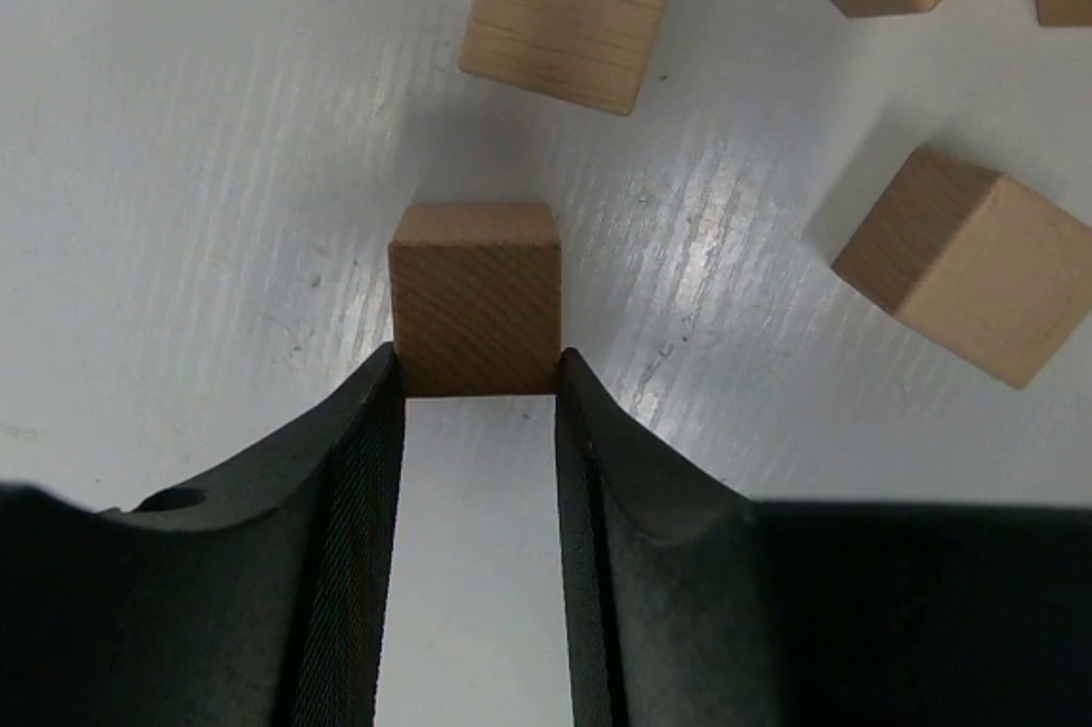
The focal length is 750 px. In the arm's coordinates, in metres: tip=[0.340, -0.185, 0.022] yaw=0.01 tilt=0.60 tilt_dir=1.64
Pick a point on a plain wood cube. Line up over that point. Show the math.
Plain wood cube: at (476, 289)
Where the gripper would land: (481, 362)
Gap right in the picture ~ 0.000 m
Gap up in the picture ~ 0.020 m
Picture right, in the arm's axes = (cos(yaw), sin(yaw)) = (cos(0.01), sin(0.01)) = (1.000, 0.010)
Picture up, in the arm's axes = (-sin(yaw), cos(yaw)) = (-0.010, 1.000)
Move = gap right * picture right + gap up * picture up = 0.000 * (1.000, 0.010) + 0.020 * (-0.010, 1.000) = (0.000, 0.020) m
Goal = tip + move = (0.340, -0.185) + (0.000, 0.020) = (0.340, -0.165) m
Distance to move = sqrt(0.000**2 + 0.020**2) = 0.02000 m
Lined up already (within 0.02 m)? 0.02000 >= 0.02, so no
